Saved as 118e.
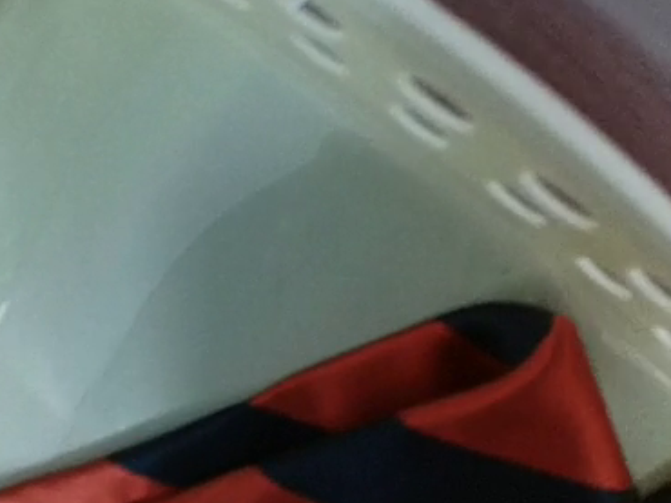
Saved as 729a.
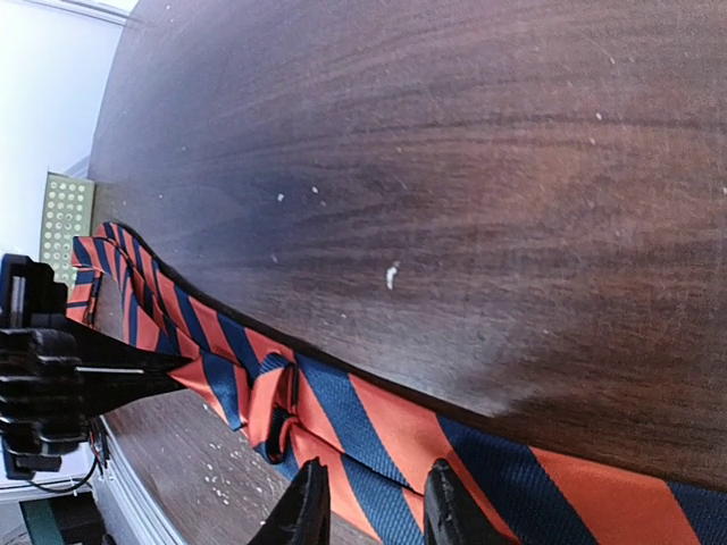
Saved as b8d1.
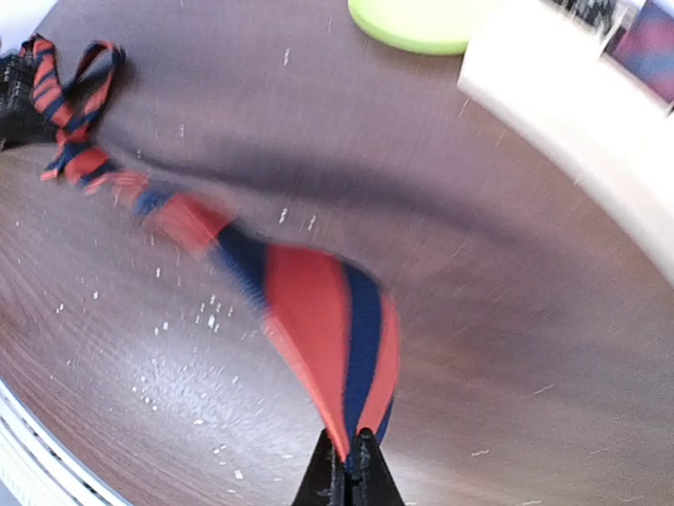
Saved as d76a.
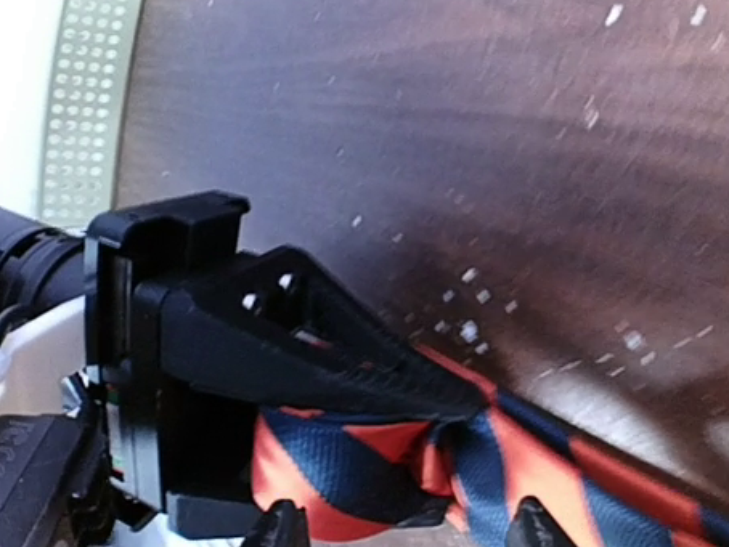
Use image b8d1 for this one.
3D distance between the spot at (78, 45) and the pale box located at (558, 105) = 22.5 in
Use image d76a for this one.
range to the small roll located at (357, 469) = 5.0 in
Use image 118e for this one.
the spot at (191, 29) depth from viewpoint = 3.6 in
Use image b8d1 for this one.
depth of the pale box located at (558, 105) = 7.9 in
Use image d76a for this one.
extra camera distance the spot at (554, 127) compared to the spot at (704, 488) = 1.2 in
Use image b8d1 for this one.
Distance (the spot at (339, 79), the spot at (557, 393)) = 11.3 in
